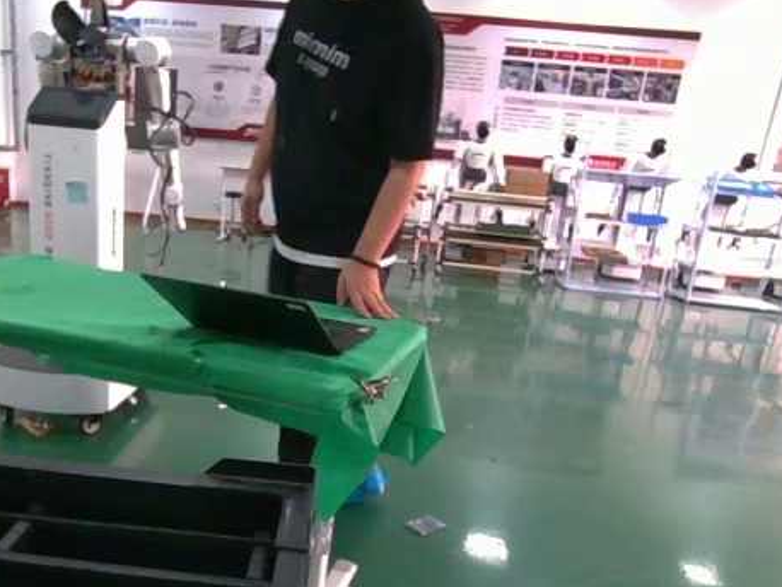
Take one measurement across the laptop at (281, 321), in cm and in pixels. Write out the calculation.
True size: about 39.4 cm
Opposite edges: (164, 299), (368, 338)
Size in the image = sqrt((368 - 164)^2 + (338 - 299)^2) = 208 px
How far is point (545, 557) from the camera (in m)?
1.945
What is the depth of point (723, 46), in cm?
589.4
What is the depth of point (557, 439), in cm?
280.1
